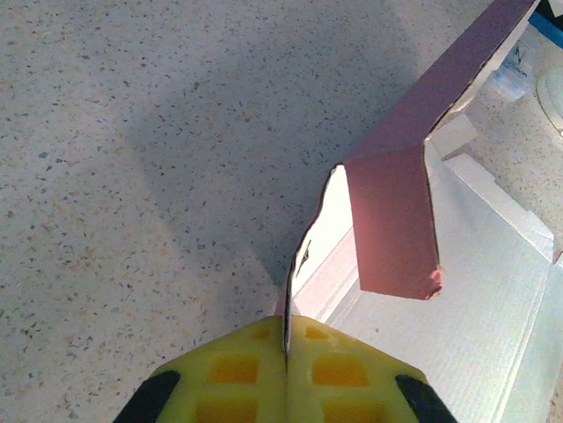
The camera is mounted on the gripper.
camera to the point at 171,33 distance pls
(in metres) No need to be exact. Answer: roughly 0.26 metres
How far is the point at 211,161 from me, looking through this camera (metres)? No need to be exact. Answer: roughly 0.23 metres
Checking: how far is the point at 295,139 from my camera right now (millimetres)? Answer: roughly 257 millimetres
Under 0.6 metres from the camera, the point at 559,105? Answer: yes
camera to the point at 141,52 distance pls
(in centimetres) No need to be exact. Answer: roughly 24 centimetres
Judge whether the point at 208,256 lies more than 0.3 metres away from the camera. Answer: no
